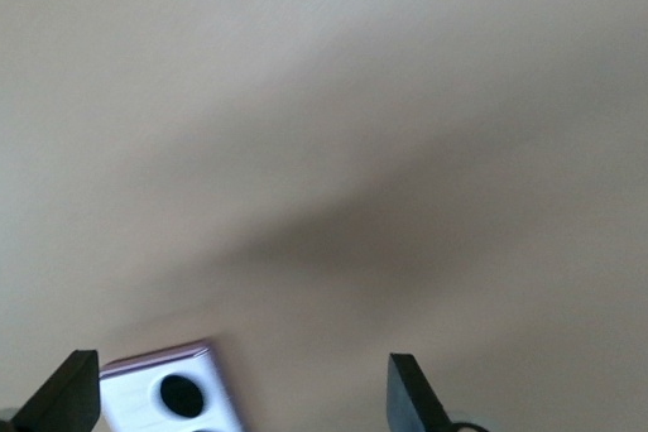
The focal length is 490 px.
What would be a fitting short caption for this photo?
Gripper above a plain beige surface

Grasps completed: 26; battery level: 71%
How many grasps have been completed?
26 grasps

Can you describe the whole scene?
Two dark gripper fingers reach in from the bottom edge over a plain beige surface with soft, blurry shadows. Near the left finger is part of a pale, shiny object with a pinkish-purple edge and a black round spot.

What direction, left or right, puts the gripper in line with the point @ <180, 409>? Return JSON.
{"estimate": "left"}

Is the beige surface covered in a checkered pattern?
No, it's plain

